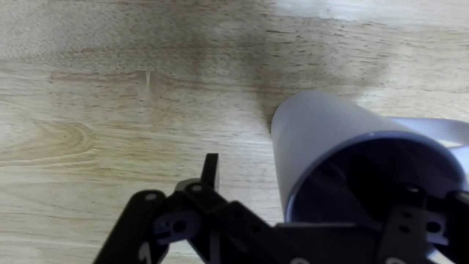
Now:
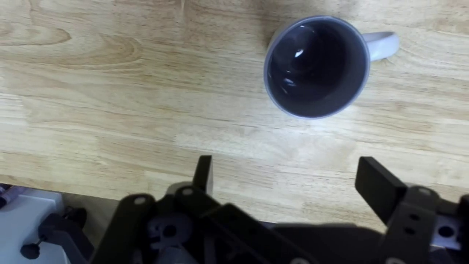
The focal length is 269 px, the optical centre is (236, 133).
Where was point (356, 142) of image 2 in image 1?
hidden
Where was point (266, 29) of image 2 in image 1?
[266, 104]
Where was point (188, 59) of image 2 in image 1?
[160, 146]
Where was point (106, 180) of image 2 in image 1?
out of view
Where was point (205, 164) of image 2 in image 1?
on the gripper
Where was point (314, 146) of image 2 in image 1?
hidden
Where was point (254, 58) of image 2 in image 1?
[252, 140]
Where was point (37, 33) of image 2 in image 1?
out of view
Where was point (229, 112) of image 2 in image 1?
hidden
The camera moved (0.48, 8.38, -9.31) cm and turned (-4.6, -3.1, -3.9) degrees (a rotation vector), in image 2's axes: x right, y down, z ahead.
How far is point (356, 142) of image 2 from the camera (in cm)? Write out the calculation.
Same point in image 1: hidden, so can't triangulate
Depth: about 38.2 cm
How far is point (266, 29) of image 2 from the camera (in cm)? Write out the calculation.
Same point in image 1: (266, 104)
Lens distortion: small
With the camera's turn undone = (266, 104) rotated by (4.6, 3.1, 3.9) degrees = (284, 84)
Shift in y = 84 - 29 = 55 px
Pixels from centre = 84 - 133 = -49 px
Depth = (focal length * move down - pixels from centre * move ahead) / shift = (269 * 8.38 - (-49) * (-9.31)) / 55 = (2254.22 - 456.19) / 55 = 1798.03 / 55 = 32.7 cm
